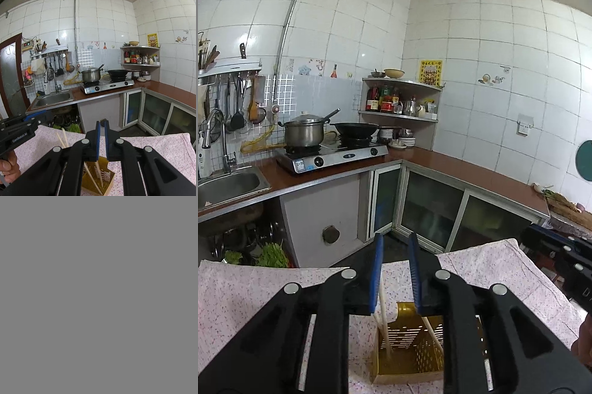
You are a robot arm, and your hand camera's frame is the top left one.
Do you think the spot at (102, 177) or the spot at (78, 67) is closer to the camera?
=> That would be the spot at (102, 177).
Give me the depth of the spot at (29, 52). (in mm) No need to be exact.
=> About 1013 millimetres.
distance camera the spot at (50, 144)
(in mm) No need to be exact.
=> Approximately 416 millimetres.
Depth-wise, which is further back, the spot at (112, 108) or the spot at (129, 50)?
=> It would be the spot at (129, 50).
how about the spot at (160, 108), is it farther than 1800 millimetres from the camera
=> nope
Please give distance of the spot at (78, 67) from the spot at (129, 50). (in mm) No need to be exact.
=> Straight line: 993 millimetres.
